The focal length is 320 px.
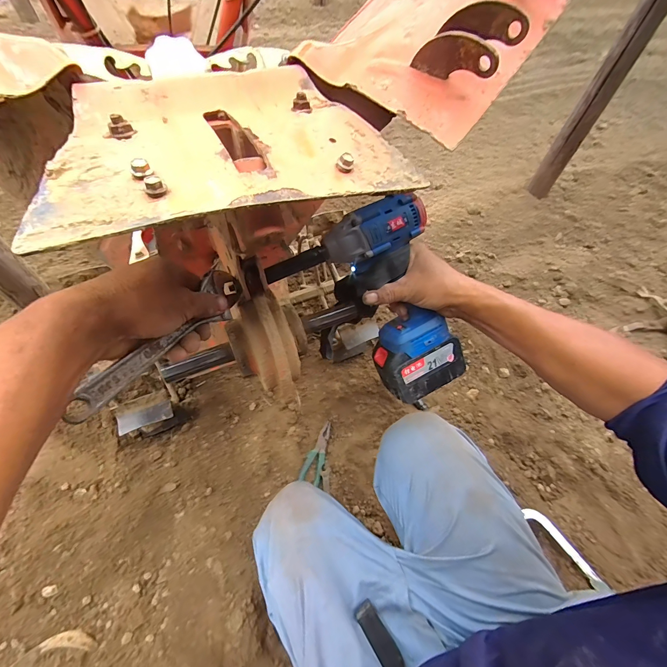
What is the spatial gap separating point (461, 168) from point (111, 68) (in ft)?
4.553

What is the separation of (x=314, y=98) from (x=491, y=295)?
0.276 m

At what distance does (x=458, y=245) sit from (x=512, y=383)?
51.8cm

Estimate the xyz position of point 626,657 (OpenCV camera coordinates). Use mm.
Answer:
(204, 226, 225)

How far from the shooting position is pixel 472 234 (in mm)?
1166

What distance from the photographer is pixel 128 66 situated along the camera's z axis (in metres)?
0.336

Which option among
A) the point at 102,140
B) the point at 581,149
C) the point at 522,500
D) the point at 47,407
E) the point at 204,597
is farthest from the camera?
the point at 581,149

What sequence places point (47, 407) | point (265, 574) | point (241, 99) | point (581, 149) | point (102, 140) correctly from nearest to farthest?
point (47, 407) < point (102, 140) < point (241, 99) < point (265, 574) < point (581, 149)

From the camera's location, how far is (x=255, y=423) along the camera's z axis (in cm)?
86.1

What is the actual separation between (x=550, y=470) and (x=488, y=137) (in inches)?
51.81

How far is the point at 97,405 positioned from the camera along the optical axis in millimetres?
254

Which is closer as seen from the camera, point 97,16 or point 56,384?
point 56,384

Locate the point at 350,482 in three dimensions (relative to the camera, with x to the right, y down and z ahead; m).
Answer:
(0.044, 0.378, 0.823)

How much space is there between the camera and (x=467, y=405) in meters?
0.878

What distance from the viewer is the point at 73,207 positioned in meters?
0.158

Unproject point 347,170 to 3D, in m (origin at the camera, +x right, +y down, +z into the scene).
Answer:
(0.009, -0.103, 0.204)

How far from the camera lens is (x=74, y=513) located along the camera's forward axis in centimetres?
62.1

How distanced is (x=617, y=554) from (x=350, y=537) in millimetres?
619

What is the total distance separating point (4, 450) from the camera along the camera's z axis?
14.8cm

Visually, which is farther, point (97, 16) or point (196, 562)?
point (196, 562)

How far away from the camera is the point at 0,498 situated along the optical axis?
5.66 inches

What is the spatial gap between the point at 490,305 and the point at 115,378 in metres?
0.388

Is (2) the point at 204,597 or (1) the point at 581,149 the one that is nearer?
(2) the point at 204,597
